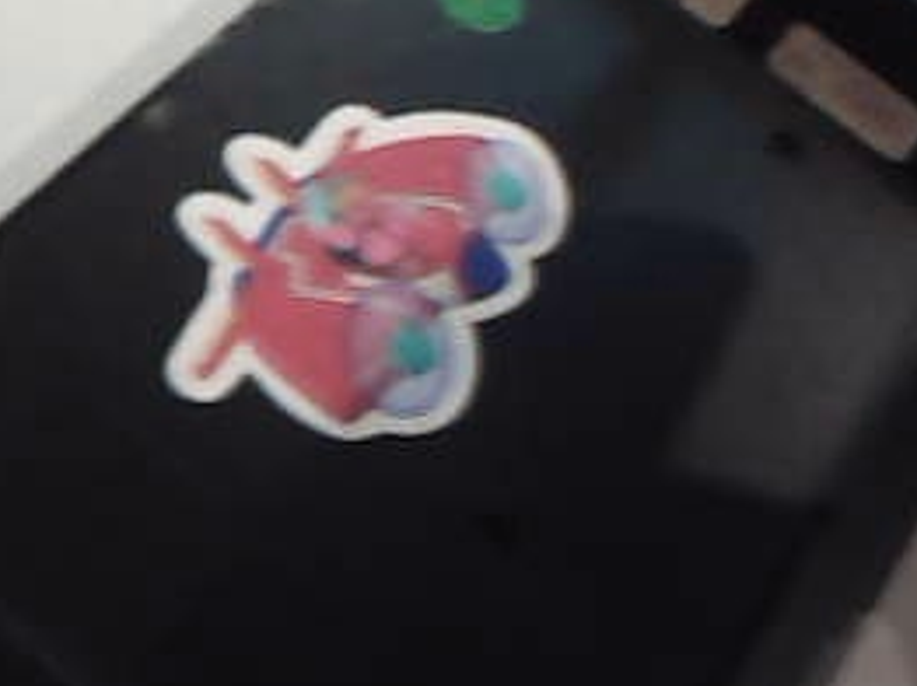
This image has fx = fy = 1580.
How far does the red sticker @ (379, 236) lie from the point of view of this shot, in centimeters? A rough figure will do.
16 cm
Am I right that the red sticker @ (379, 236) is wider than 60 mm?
no
